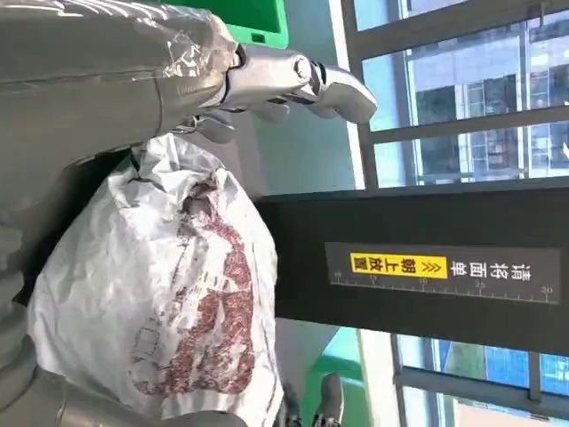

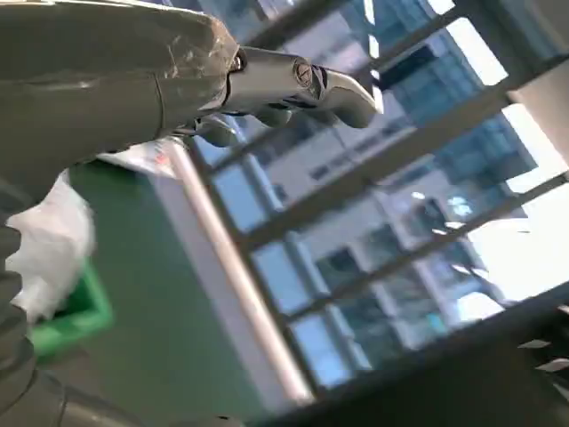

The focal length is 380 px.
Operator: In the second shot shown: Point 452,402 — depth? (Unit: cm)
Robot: about 27.9 centimetres
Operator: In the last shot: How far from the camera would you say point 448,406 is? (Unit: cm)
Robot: about 28.0 centimetres
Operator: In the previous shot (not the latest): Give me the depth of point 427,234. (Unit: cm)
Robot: about 35.8 centimetres
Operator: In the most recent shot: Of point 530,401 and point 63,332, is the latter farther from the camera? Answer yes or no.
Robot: yes
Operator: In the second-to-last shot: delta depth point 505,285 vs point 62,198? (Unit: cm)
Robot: about 6.6 centimetres
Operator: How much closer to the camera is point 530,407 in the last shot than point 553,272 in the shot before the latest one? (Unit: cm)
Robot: 4.7 centimetres
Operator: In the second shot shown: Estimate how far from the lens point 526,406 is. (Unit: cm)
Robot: about 26.4 centimetres
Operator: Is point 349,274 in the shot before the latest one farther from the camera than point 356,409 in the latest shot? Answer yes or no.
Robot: yes
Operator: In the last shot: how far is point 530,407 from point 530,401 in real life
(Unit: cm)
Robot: about 0.4 centimetres
